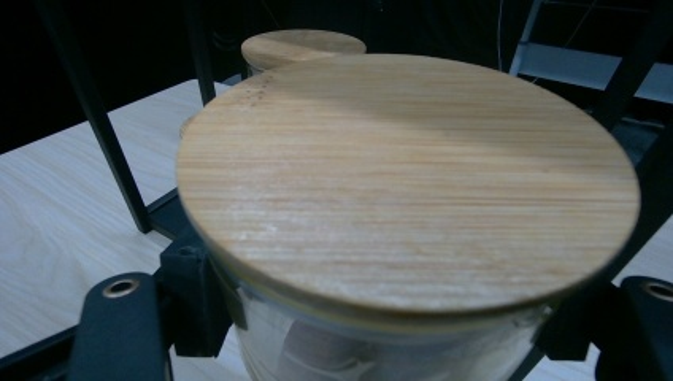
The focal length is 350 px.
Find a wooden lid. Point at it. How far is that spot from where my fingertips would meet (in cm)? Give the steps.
Where the fingertips would meet: at (363, 210), depth ≈ 11.2 cm
Wooden lid: at (405, 188), depth ≈ 6.0 cm
Ahead = object depth - fingertip depth = 6.0 - 11.2 = -5.2 cm
Right of the fingertips ≈ 0.3 cm
Down from the fingertips ≈ -0.7 cm
Distance = sqrt(ahead^2 + right^2 + down^2) = sqrt((-5.2)^2 + 0.3^2 + (-0.7)^2) = 5.3 cm
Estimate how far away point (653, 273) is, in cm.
28.2
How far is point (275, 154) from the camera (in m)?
0.067
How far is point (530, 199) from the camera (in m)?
0.059
